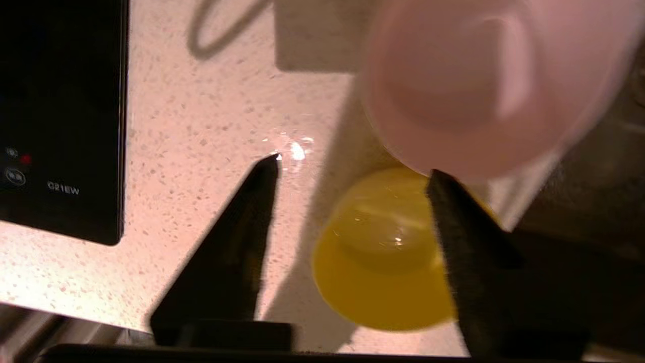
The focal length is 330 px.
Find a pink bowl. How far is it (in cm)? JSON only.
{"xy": [484, 86], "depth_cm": 21.3}
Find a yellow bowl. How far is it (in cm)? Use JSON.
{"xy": [383, 262], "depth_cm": 27.5}
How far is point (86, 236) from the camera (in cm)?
27.5
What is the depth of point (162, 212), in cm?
26.9
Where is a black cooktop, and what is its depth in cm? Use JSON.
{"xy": [61, 116], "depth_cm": 22.5}
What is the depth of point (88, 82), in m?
0.21
